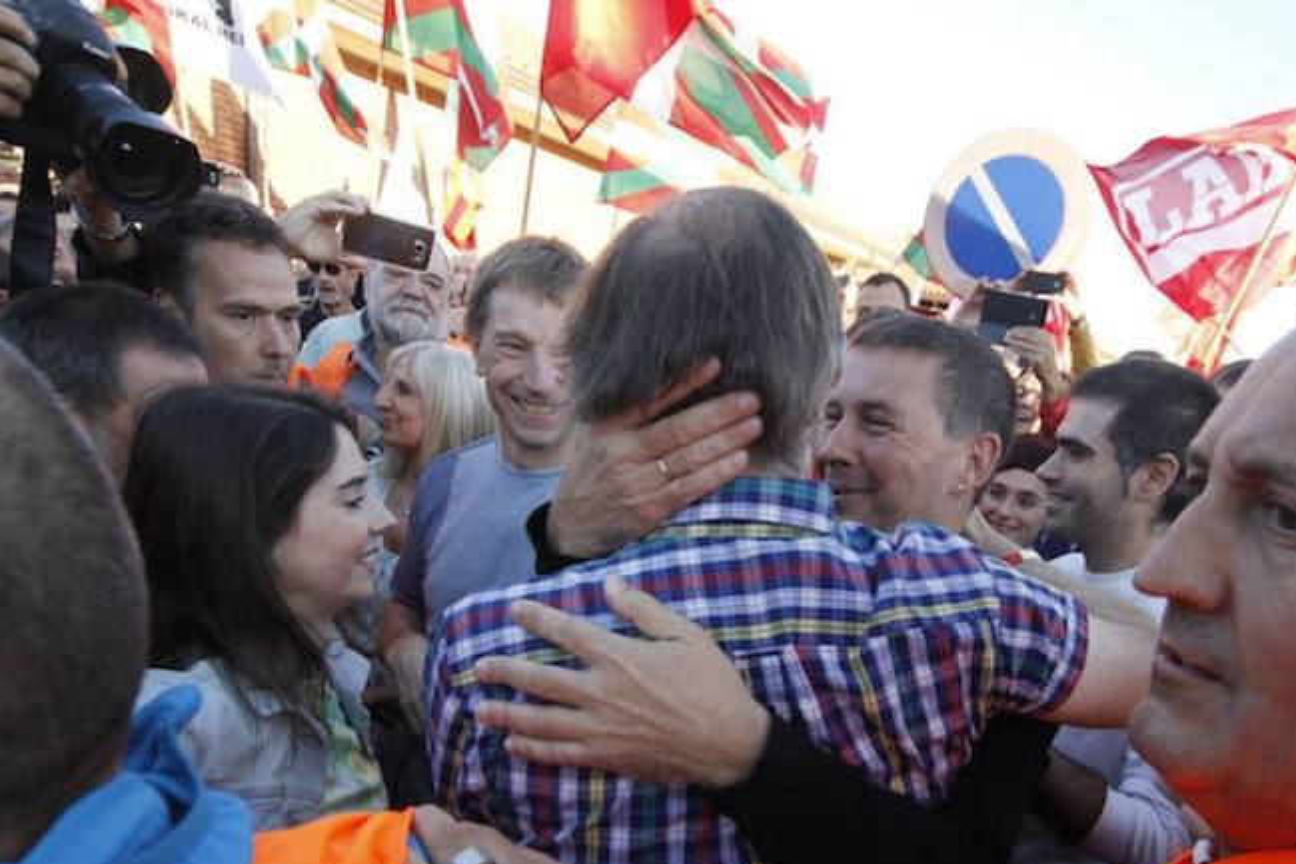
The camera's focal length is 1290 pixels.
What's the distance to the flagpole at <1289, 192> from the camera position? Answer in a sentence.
In camera coordinates, the flagpole at <1289, 192> has a depth of 3.09 meters.
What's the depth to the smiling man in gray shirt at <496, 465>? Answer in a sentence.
Measured from the camera, the smiling man in gray shirt at <496, 465> is 1.76 meters away.
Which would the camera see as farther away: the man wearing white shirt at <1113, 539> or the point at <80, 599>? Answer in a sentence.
Given the man wearing white shirt at <1113, 539> and the point at <80, 599>, the farther one from the lens is the man wearing white shirt at <1113, 539>.
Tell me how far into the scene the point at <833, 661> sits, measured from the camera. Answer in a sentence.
From the look of it, the point at <833, 661> is 0.95 meters from the camera.
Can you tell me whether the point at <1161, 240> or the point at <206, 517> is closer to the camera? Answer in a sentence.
Of the point at <1161, 240> and the point at <206, 517>, the one in front from the camera's view is the point at <206, 517>.
